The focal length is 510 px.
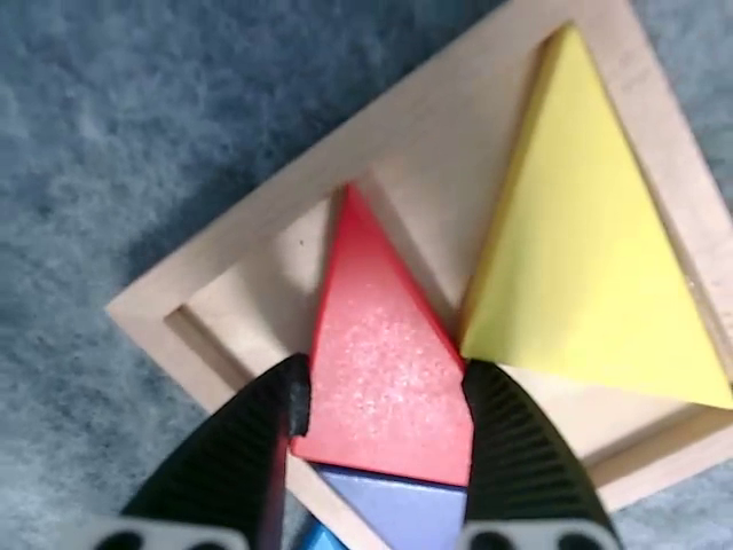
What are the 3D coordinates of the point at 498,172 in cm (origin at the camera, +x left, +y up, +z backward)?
(-2.5, 2.2, -10.8)

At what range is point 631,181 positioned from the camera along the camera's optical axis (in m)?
0.104

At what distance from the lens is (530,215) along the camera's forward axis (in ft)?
0.352

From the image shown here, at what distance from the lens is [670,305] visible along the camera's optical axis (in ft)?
0.379

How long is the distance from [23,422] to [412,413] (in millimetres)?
107

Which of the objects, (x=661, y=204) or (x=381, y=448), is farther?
(x=381, y=448)

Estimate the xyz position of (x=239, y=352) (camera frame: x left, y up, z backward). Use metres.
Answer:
(0.035, -0.019, -0.128)

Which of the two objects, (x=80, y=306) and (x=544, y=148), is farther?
(x=80, y=306)

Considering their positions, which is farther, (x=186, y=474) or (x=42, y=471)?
(x=42, y=471)

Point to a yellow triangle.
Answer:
(584, 264)

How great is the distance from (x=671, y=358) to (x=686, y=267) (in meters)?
0.022

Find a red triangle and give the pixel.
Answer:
(378, 345)

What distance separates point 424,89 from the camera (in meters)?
0.098

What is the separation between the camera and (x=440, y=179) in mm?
109

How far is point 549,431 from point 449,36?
0.253ft

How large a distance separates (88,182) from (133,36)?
0.033 m

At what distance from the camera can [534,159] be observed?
10.3cm

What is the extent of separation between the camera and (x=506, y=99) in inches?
4.03

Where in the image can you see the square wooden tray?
(162, 307)

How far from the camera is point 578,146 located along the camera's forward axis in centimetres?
10.1
